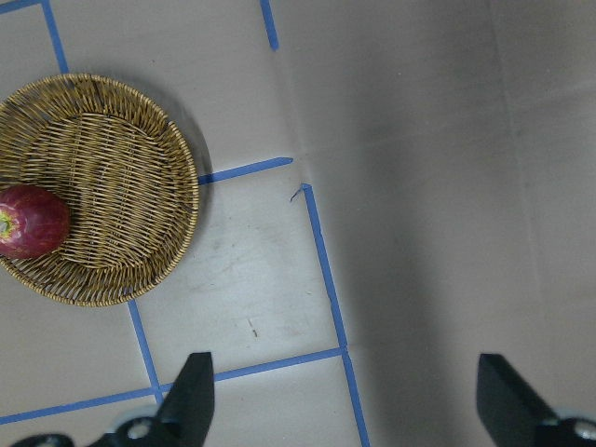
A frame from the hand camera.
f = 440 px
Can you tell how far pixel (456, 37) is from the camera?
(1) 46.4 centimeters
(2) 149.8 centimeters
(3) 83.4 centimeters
(1) 46.4 centimeters
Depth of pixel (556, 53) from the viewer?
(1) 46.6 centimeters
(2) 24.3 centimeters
(1) 46.6 centimeters
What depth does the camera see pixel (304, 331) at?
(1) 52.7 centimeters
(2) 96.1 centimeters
(1) 52.7 centimeters
